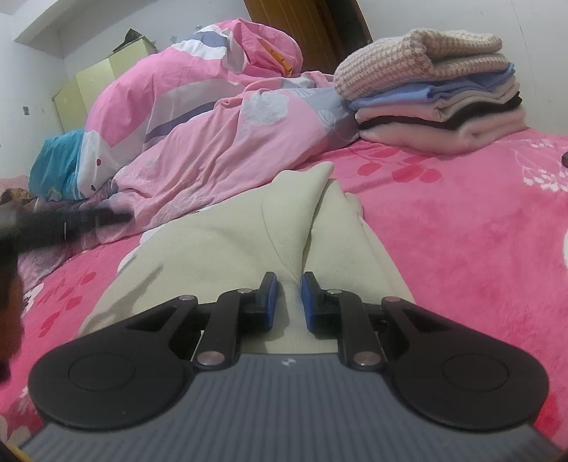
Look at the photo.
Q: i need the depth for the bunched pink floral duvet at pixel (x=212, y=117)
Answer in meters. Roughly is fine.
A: ~0.57 m.
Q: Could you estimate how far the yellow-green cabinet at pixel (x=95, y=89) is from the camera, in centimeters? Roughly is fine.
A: ~163 cm.
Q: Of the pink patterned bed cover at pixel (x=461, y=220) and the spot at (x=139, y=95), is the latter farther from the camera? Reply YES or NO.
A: YES.
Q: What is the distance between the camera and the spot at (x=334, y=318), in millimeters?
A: ~87 mm.
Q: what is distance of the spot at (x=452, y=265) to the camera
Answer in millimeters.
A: ~156 mm.
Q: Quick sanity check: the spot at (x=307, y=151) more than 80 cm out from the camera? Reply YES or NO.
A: NO.
